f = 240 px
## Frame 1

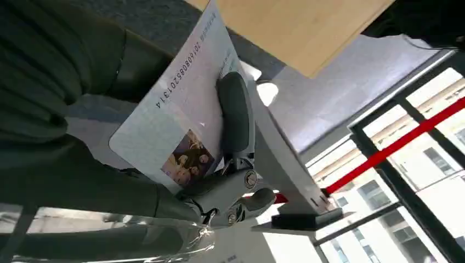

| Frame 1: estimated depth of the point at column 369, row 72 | 2.26 m |
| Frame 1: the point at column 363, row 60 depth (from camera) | 2.01 m |
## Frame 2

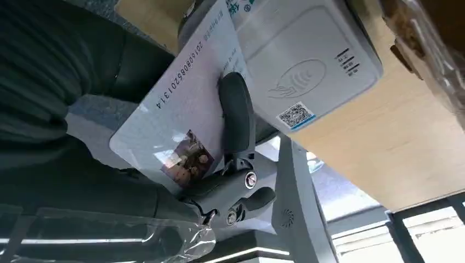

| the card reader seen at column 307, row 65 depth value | 0.14 m |
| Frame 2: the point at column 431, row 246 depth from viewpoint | 2.58 m |
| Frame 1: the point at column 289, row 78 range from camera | 1.80 m |
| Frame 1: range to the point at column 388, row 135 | 2.98 m |
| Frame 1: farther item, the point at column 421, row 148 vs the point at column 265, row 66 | The point at column 421, row 148 |
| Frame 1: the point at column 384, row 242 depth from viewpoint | 2.71 m |
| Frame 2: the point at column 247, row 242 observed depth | 2.91 m |
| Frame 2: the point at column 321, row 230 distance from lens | 1.24 m |
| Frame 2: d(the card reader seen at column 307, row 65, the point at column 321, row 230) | 1.30 m |
